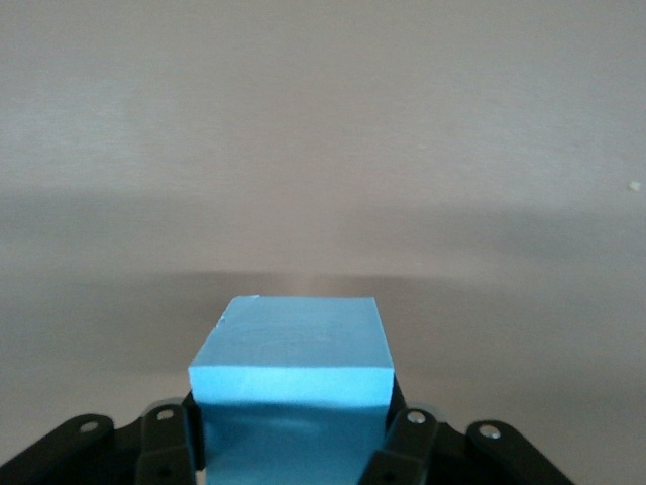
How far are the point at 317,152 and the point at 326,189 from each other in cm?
2.4

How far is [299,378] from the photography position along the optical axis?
0.373 feet

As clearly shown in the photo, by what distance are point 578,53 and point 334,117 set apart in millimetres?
159

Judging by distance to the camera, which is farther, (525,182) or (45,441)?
(525,182)

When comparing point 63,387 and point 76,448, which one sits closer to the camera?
point 76,448

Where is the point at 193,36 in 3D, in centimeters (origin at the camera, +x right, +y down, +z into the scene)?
(-8.0, -12.7, 23.5)

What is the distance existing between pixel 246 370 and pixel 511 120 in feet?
0.749

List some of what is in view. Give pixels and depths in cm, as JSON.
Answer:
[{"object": "blue block", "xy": [291, 389], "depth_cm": 11.5}]

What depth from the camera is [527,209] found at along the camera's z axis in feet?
0.848

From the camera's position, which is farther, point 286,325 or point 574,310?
point 574,310

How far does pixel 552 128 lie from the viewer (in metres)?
0.251

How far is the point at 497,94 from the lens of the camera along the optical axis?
0.807ft

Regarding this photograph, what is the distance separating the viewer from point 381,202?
25.4 cm

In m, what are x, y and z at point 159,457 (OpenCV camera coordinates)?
(-0.038, 0.048, 0.088)

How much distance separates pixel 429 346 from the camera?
0.889 ft

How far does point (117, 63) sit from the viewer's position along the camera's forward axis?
0.772ft

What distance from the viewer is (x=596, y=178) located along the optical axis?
257 mm

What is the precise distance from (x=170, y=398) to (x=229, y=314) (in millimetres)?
157
